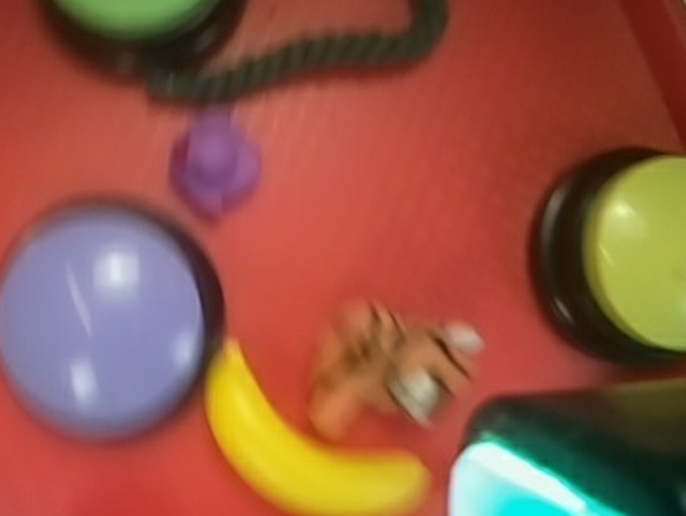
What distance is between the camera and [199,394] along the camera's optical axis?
22.8cm

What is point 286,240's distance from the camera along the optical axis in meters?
0.242

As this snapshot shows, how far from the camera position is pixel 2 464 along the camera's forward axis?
0.212 meters

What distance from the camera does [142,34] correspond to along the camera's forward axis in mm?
215

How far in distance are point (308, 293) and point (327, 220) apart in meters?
0.030

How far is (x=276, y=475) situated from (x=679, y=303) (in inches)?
6.25

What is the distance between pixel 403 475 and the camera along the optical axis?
23.7 centimetres

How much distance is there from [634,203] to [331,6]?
0.136m

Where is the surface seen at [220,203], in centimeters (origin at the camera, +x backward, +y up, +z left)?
(-22.6, 2.0, 4.4)

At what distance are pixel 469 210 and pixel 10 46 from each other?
19.3cm

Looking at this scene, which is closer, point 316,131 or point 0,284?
point 0,284

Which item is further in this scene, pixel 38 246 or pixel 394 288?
pixel 394 288

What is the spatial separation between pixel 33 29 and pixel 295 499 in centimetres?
20.6

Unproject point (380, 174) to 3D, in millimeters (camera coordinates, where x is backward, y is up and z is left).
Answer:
(-252, 33, -15)

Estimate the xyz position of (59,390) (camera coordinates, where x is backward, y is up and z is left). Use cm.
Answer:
(-19.6, -4.5, 9.4)

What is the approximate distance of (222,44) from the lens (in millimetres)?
240

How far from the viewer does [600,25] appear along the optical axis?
10.99 inches

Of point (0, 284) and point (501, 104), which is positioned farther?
point (501, 104)

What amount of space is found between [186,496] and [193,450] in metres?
0.017

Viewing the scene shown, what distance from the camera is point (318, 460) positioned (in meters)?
0.228

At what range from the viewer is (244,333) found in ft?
0.773
